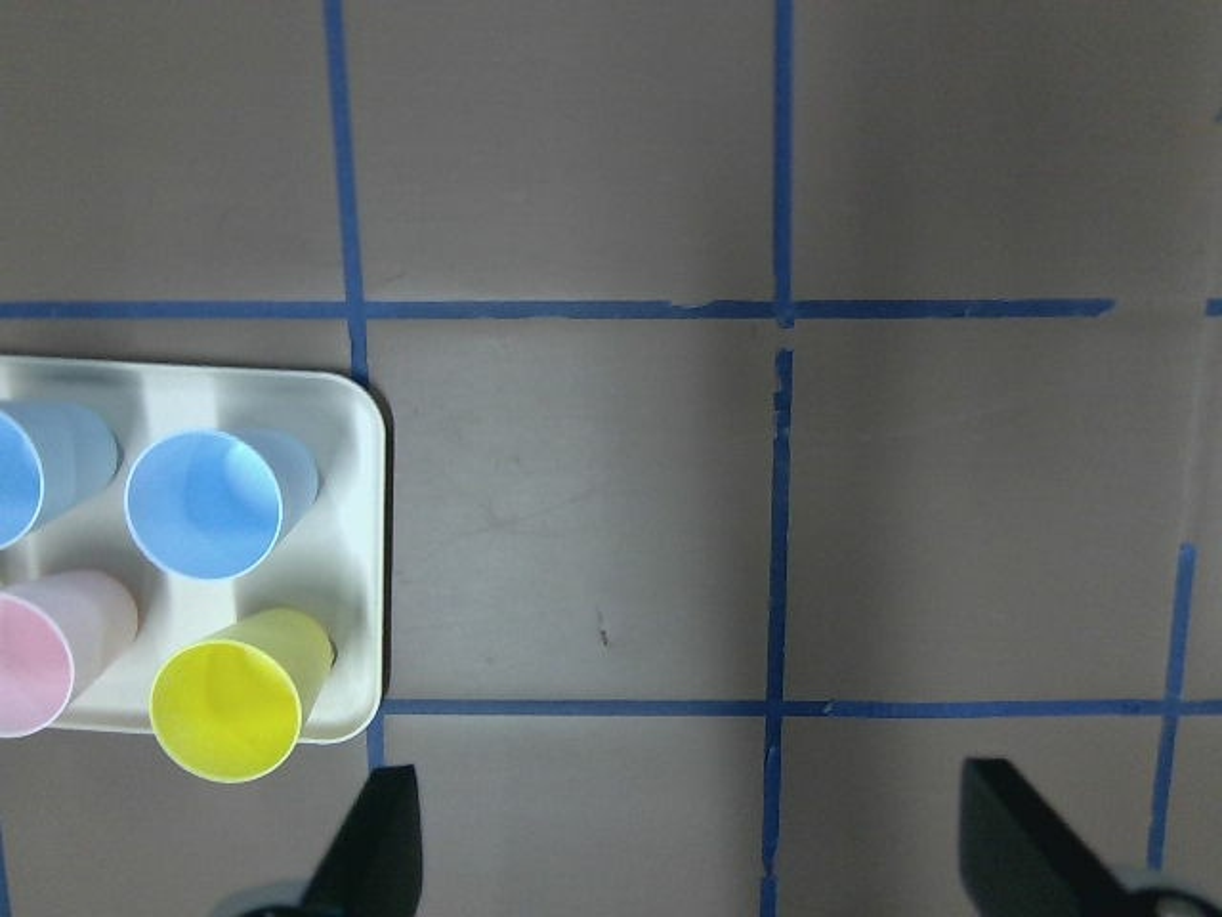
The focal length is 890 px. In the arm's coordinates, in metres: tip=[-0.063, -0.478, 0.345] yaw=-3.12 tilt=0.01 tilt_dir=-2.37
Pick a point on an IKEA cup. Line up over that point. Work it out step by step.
IKEA cup: at (231, 702)
Going straight down, the gripper lands at: (639, 495)
Offset right in the picture ≈ -0.231 m
Offset up in the picture ≈ -0.107 m
Picture right, in the arm's axes = (cos(yaw), sin(yaw)) = (cos(-3.12), sin(-3.12)) = (-1.000, -0.022)
Picture up, in the arm's axes = (-sin(yaw), cos(yaw)) = (0.022, -1.000)
Move = offset right · picture right + offset up · picture up = -0.231 · (-1.000, -0.022) + (-0.107) · (0.022, -1.000) = (0.229, 0.112) m
New position = tip + move = (-0.063, -0.478) + (0.229, 0.112) = (0.166, -0.366) m
Length of the move = √(0.229² + 0.112²) = 0.255 m
Already lined up (within 0.02 m)? 0.255 ≥ 0.02, so no
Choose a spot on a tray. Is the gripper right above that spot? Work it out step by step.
Tray: at (325, 572)
Going straight down, the gripper lands at: (639, 495)
Offset right in the picture ≈ -0.185 m
Offset up in the picture ≈ -0.041 m
Picture right, in the arm's axes = (cos(yaw), sin(yaw)) = (cos(-3.12), sin(-3.12)) = (-1.000, -0.022)
Picture up, in the arm's axes = (-sin(yaw), cos(yaw)) = (0.022, -1.000)
Move = offset right · picture right + offset up · picture up = -0.185 · (-1.000, -0.022) + (-0.041) · (0.022, -1.000) = (0.184, 0.045) m
New position = tip + move = (-0.063, -0.478) + (0.184, 0.045) = (0.121, -0.433) m
Length of the move = √(0.184² + 0.045²) = 0.189 m
Lined up (within 0.02 m)? 0.189 ≥ 0.02, so no
